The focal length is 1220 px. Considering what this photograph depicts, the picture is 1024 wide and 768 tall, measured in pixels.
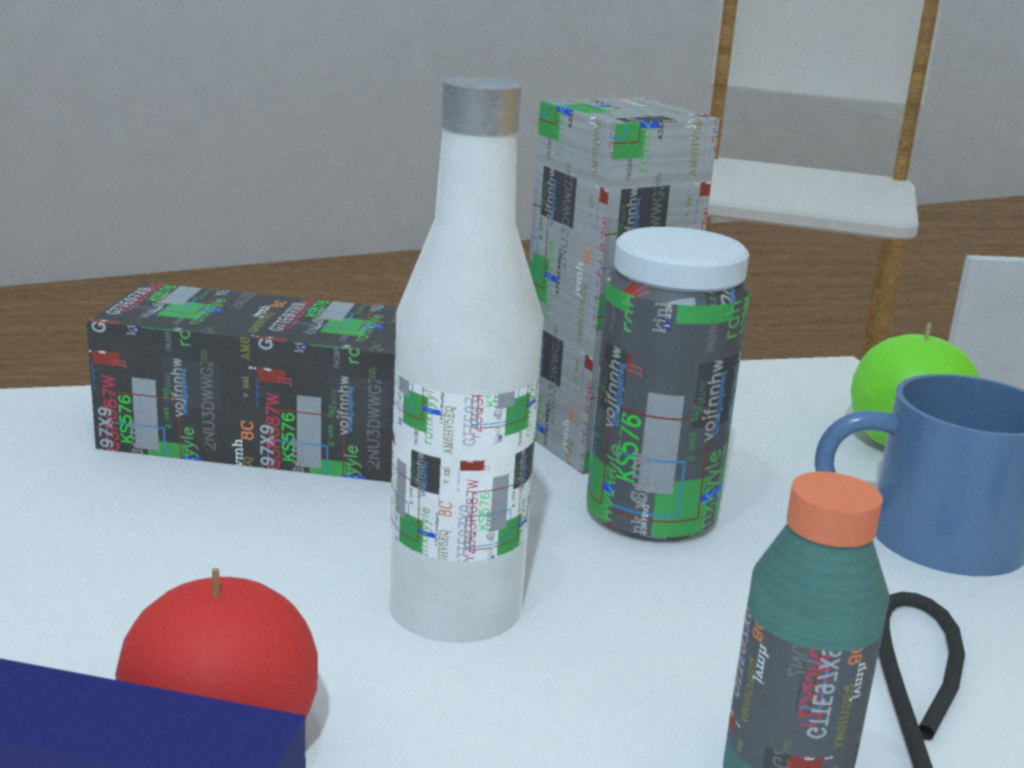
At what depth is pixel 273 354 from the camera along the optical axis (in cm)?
64.0

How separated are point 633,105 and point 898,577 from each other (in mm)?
283

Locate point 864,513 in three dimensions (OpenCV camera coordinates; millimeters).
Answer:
(115, 42, 401)

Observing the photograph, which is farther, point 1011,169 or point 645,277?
point 1011,169

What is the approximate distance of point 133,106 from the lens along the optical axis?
2.93 metres

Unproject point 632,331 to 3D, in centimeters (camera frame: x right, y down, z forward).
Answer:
(5.7, -2.5, 57.8)

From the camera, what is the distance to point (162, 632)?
16.33 inches

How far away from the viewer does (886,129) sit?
13.651ft

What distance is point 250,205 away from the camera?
315.9 cm

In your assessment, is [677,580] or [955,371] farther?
[955,371]

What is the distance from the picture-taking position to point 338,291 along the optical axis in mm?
3050

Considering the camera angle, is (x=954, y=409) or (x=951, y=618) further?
(x=954, y=409)

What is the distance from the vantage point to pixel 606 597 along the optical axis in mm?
565

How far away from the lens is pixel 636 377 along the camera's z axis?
58.3 cm

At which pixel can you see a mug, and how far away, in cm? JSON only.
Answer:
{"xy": [947, 472], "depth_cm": 59.0}

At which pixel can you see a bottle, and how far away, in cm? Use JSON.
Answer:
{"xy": [811, 632], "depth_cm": 40.8}

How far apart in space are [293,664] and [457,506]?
10.4cm

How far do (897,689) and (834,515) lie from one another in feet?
0.46

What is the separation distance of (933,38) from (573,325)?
197.2cm
